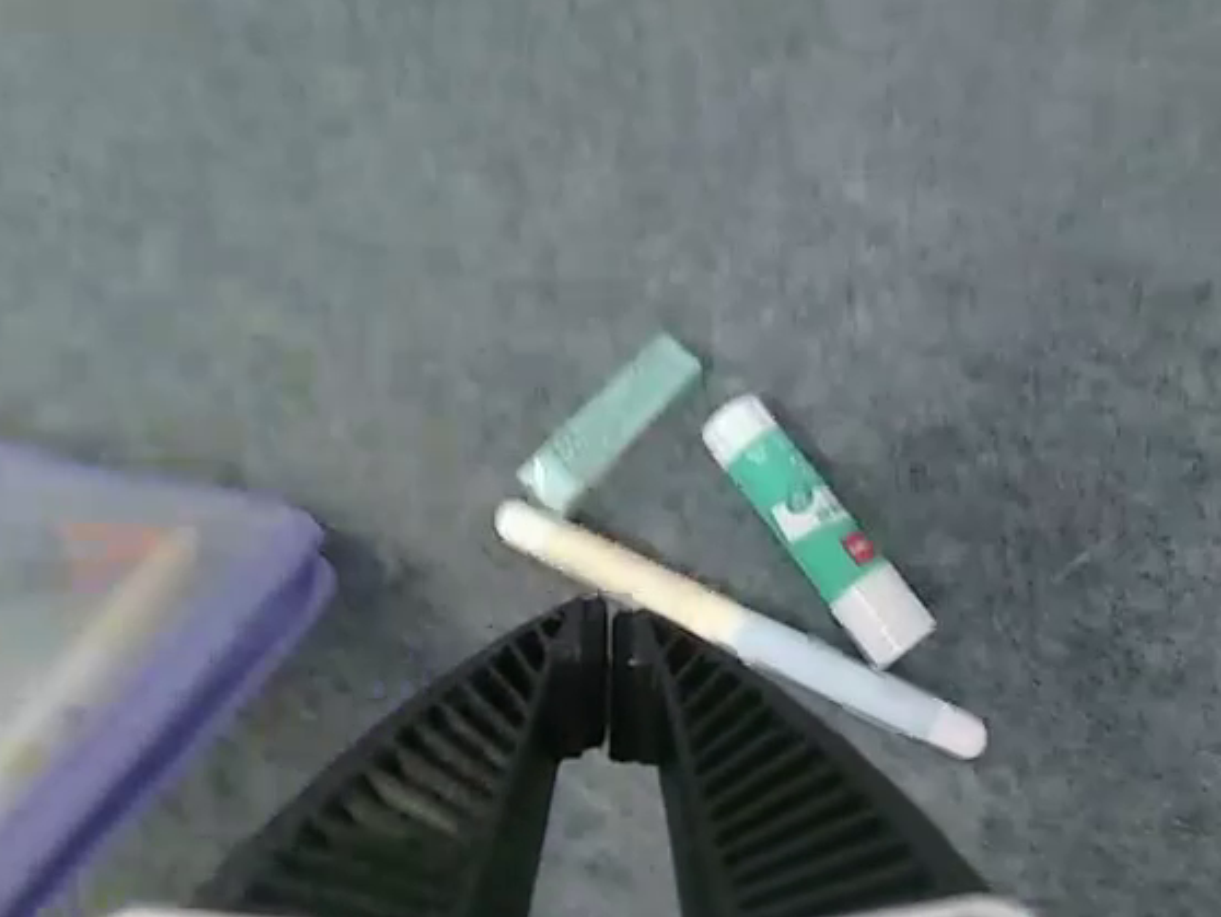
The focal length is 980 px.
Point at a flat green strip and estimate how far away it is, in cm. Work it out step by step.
Pixel: (609, 421)
Endpoints: (534, 499), (684, 349)
Apparent size = sqrt((684 - 534)^2 + (499 - 349)^2) = 212 px
True size ≈ 6.8 cm
Depth = focal length * true size / apparent size = 980 * 6.8 / 212 = 31.4 cm
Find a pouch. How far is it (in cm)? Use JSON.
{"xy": [121, 629], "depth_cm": 27.6}
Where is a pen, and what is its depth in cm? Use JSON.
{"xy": [734, 624], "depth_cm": 27.2}
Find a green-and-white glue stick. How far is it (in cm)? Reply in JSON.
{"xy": [817, 524], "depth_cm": 27.2}
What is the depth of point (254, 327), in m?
0.32
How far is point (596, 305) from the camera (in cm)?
32.0
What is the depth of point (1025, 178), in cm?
34.0
